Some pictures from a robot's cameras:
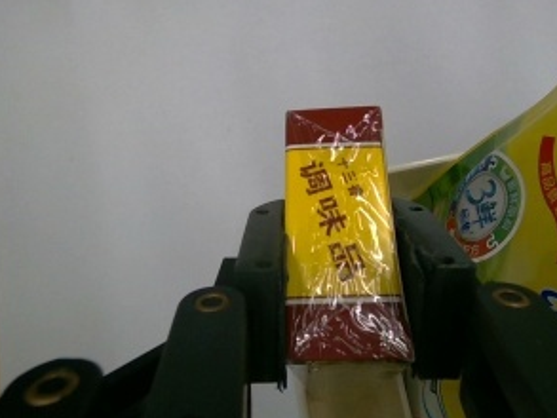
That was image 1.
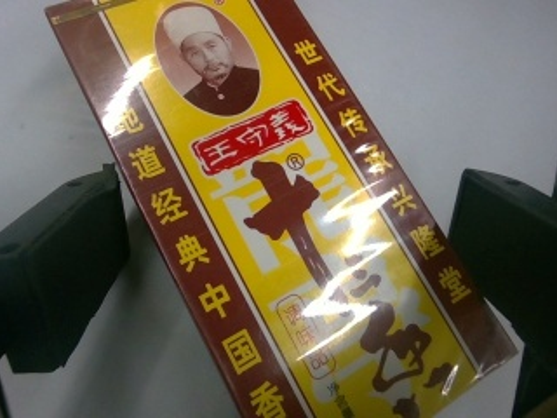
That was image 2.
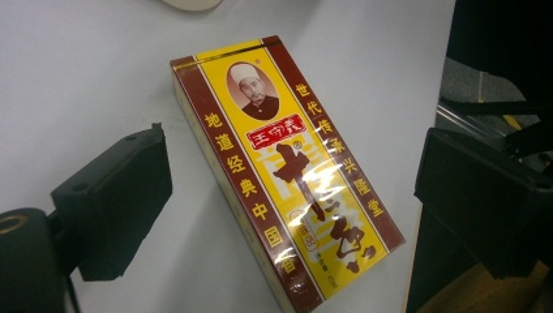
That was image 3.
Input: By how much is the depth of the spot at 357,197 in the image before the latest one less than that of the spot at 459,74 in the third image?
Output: 1.254 metres
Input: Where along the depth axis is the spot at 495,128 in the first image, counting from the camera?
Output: 0.249 metres
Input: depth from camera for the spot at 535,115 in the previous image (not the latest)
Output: 0.139 metres
